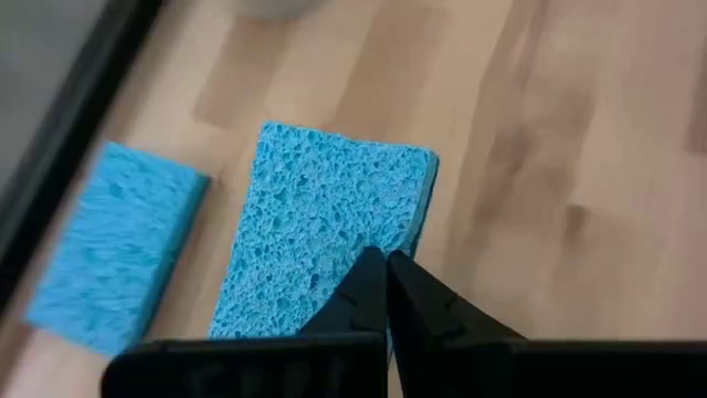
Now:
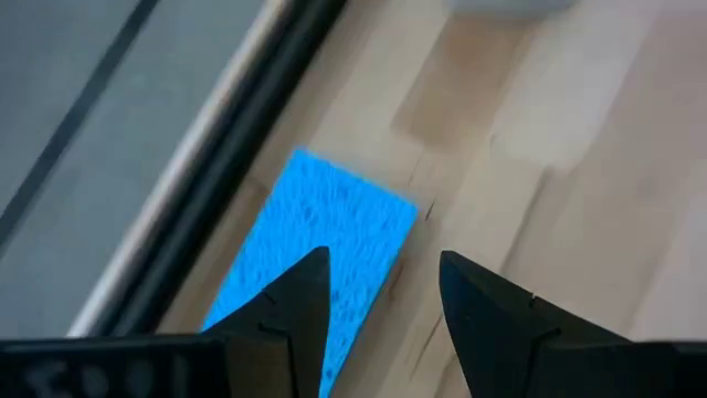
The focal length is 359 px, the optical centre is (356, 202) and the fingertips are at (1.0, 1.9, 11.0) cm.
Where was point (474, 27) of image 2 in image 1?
[252, 26]
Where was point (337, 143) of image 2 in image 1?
[149, 134]
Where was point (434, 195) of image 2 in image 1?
[223, 163]
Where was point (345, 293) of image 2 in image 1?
[144, 245]
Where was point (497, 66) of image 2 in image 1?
[270, 55]
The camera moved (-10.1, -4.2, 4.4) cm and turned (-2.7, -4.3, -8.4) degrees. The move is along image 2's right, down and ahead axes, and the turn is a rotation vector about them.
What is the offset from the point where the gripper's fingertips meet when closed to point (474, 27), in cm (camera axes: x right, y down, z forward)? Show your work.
Match in image 1: (252, 26)
Lens distortion: small
Corrected for the turn = (252, 26) rotated by (2.7, 4.3, 8.4) degrees = (306, -4)
Disparity in x = 306 - 474 = -168 px
Pixels from centre = 306 - 356 = -50 px
Depth = (focal length * move right - pixels from centre * move ahead) / disparity = (359 * (-10.1) - (-50) * 4.4) / (-168) = (-3625.9 - (-220)) / (-168) = -3405.9 / (-168) = 20.3 cm
Right of the camera = (x - centre x) * depth / focal length = (474 - 356) * 20.3 / 359 = 6.7 cm
Down from the camera = (y - centre y) * depth / focal length = (27 - 202) * 20.3 / 359 = -9.9 cm
Offset = (right, down, depth) - fingertips = (6.7, -9.9, 20.3) - (1.0, 1.9, 11.0) = (5.7, -11.8, 9.3) cm
Between the fingers? no
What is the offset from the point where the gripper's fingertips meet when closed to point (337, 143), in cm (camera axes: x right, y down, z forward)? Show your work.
Match in image 1: (149, 134)
Lens distortion: small
Corrected for the turn = (149, 134) rotated by (2.7, 4.3, 8.4) degrees = (194, 92)
Disparity in x = 194 - 337 = -143 px
Pixels from centre = 194 - 356 = -162 px
Depth = (focal length * move right - pixels from centre * move ahead) / disparity = (359 * (-10.1) - (-162) * 4.4) / (-143) = (-3625.9 - (-712.8)) / (-143) = -2913.1 / (-143) = 20.4 cm
Right of the camera = (x - centre x) * depth / focal length = (337 - 356) * 20.4 / 359 = -1.1 cm
Down from the camera = (y - centre y) * depth / focal length = (143 - 202) * 20.4 / 359 = -3.4 cm
Offset = (right, down, depth) - fingertips = (-1.1, -3.4, 20.4) - (1.0, 1.9, 11.0) = (-2.1, -5.3, 9.4) cm
Between the fingers? no
